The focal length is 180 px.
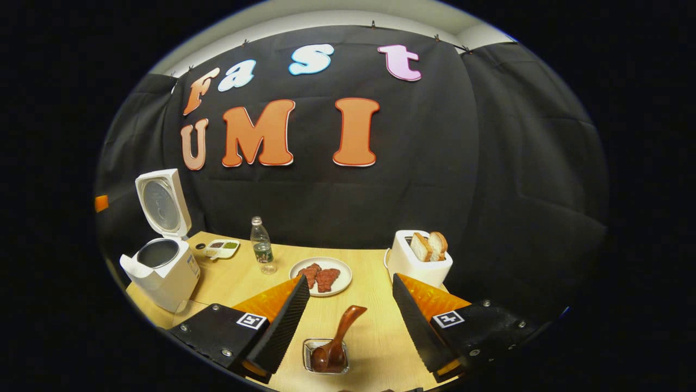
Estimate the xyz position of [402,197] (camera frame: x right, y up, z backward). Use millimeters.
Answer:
(225, 12, -723)

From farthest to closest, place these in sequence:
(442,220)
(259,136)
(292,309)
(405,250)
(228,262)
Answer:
1. (442,220)
2. (259,136)
3. (228,262)
4. (405,250)
5. (292,309)

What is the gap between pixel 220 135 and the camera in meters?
0.61

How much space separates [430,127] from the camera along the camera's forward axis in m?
0.63

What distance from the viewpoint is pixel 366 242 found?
2.577 feet

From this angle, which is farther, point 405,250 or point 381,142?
point 381,142

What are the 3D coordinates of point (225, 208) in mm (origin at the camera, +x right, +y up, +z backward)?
(-635, -49, -723)

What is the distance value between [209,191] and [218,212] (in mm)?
139

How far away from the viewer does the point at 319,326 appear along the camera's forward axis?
313mm

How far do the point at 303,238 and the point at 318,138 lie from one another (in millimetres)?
511

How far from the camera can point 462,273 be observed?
692mm

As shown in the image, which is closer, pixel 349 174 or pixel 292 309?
pixel 292 309

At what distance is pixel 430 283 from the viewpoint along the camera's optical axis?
357 millimetres

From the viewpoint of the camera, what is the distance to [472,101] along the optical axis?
1.868 feet

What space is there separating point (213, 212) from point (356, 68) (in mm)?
1069

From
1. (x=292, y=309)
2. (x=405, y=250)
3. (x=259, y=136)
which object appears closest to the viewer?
(x=292, y=309)

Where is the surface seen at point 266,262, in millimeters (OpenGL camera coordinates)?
(-278, -237, -501)

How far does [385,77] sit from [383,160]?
0.44 meters

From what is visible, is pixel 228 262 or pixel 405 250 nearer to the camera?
pixel 405 250

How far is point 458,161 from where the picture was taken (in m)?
0.67

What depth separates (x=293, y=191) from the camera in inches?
28.06

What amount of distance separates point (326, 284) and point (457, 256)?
2.322 ft

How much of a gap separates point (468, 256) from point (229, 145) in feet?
4.25
